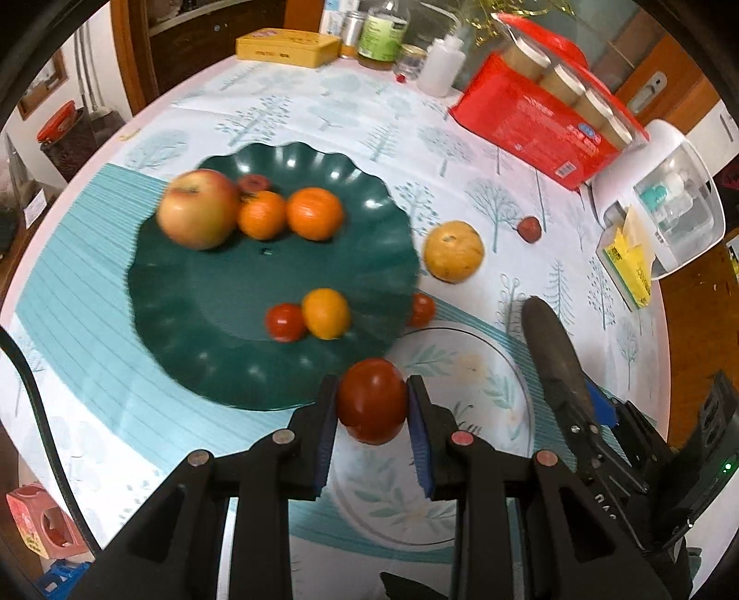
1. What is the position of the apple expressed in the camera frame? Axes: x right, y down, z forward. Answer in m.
(-0.118, -0.072, 0.163)
